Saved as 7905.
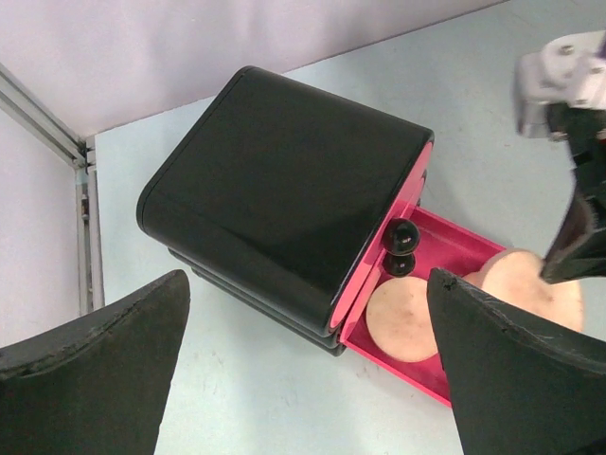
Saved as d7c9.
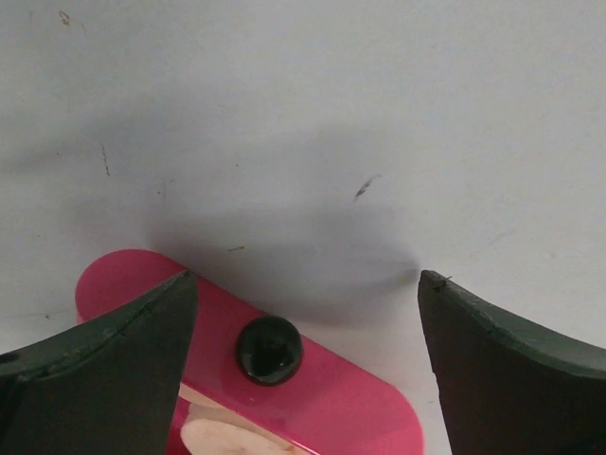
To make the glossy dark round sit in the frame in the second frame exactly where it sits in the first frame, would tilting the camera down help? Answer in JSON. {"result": "yes"}
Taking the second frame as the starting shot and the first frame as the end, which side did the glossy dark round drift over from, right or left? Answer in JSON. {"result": "left"}
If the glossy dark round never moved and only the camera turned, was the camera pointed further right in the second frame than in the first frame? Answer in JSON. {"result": "yes"}
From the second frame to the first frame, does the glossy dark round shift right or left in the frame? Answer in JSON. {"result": "right"}
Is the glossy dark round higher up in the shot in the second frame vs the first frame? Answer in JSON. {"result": "no"}
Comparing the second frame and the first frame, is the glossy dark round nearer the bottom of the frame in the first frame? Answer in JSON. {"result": "no"}
